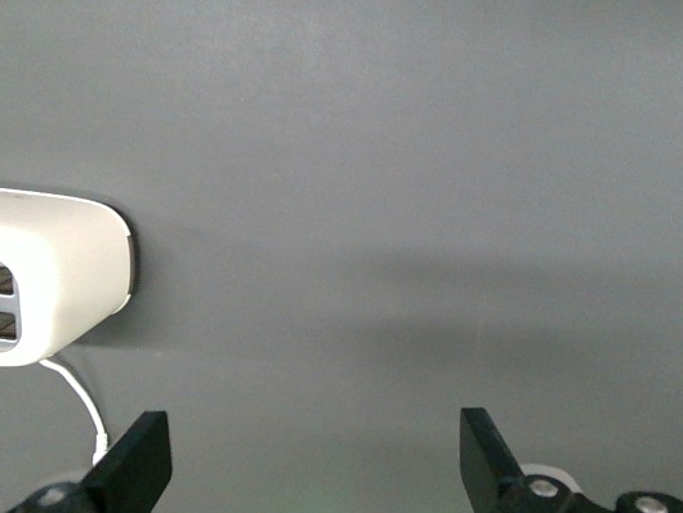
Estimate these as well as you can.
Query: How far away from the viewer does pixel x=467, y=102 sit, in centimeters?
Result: about 50.7 centimeters
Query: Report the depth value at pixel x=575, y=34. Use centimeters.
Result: about 48.4 centimeters
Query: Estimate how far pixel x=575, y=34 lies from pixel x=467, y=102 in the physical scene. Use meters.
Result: about 0.121 meters
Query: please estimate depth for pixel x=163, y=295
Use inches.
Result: about 22.9 inches
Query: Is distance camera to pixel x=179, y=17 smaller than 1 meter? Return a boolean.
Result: true
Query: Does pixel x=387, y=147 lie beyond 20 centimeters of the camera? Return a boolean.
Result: true
